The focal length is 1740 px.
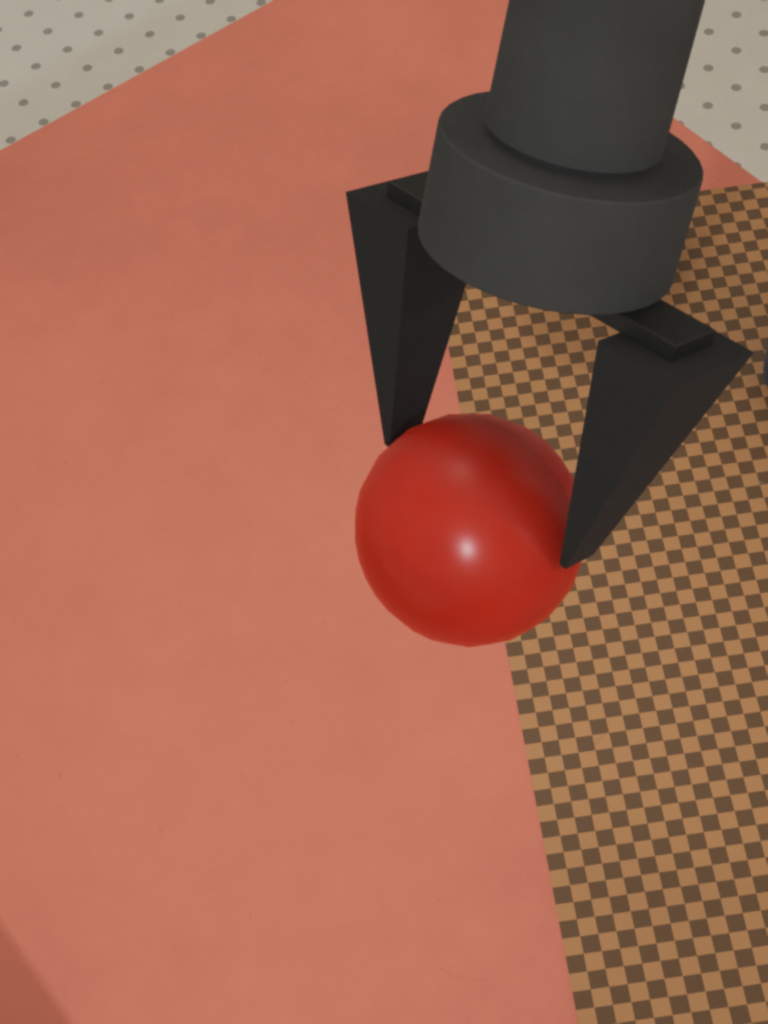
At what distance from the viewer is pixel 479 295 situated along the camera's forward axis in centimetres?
102.9

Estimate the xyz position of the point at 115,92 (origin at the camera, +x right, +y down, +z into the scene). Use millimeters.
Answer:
(-178, -278, 1154)

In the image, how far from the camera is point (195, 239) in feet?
3.514

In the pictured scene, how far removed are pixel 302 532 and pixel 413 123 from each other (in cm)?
32.2

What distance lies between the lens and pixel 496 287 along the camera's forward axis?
1.697ft

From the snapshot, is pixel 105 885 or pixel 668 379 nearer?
pixel 668 379

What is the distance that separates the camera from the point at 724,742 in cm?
85.1

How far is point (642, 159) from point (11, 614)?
516mm

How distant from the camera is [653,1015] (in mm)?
776

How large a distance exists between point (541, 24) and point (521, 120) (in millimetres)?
29

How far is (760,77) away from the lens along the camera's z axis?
6.747ft

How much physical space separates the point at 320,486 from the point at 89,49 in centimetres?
136.9

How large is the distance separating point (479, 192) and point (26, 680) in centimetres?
47.8

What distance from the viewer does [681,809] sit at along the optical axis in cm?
83.2

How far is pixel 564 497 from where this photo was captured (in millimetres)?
584

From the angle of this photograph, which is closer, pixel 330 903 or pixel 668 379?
pixel 668 379

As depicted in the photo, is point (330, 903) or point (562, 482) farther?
point (330, 903)

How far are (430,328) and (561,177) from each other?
0.106 meters

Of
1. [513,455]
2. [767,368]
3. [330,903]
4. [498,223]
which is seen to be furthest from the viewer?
[767,368]

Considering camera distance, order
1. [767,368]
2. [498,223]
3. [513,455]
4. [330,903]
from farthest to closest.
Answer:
[767,368] → [330,903] → [513,455] → [498,223]

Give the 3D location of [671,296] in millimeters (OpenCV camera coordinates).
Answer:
(168, -126, 1019)

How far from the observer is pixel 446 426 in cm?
58.9

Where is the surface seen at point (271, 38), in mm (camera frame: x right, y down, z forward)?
(-76, -319, 1175)
